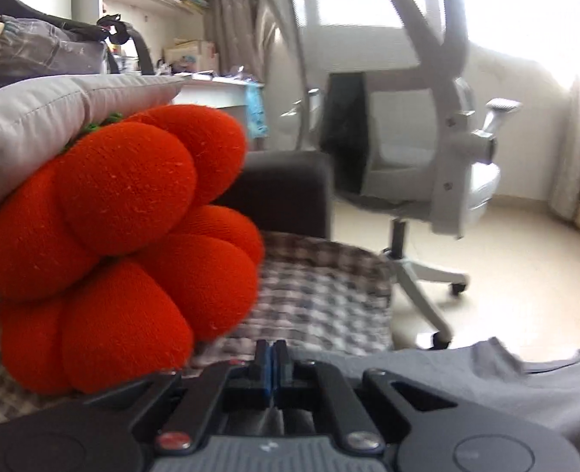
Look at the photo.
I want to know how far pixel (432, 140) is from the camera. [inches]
23.1
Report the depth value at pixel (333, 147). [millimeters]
698
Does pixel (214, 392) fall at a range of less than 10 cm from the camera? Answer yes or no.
Yes.
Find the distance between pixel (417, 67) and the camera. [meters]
0.519
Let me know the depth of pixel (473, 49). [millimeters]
1570
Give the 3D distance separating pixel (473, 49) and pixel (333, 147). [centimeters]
173.7
